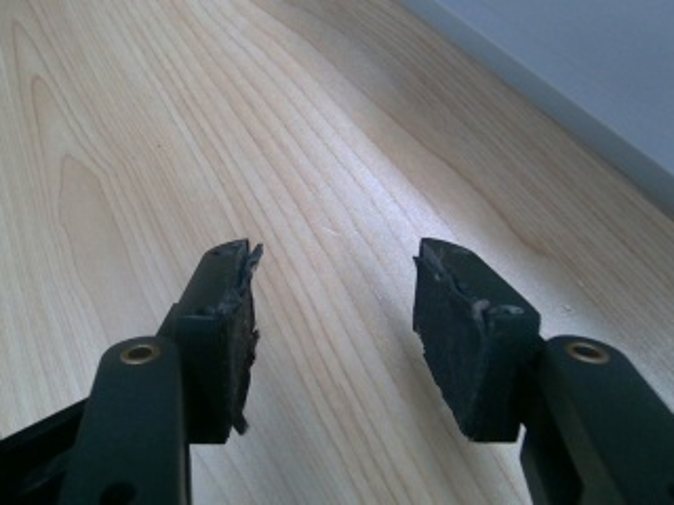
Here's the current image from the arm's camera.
Tell me how far into the scene the spot at pixel [449, 139] sits, measured from the camera.
[A] 161 millimetres
[B] 86 millimetres
[C] 46 millimetres
[A]
I want the depth gap: how far behind the spot at pixel [637, 392] is the spot at pixel [215, 83]?
[A] 272 millimetres
[B] 186 millimetres
[C] 87 millimetres
[D] 127 millimetres
[D]
Compute the depth of the spot at pixel [498, 207] in camera coordinates.
[A] 252 millimetres
[B] 150 millimetres
[C] 425 millimetres
[B]
How far from the camera would you say the spot at pixel [533, 106] is?
[A] 159 millimetres
[B] 43 millimetres
[C] 83 millimetres
[A]
Tell me the distance from the viewpoint to the spot at pixel [498, 402].
[A] 78 millimetres
[B] 38 millimetres
[A]
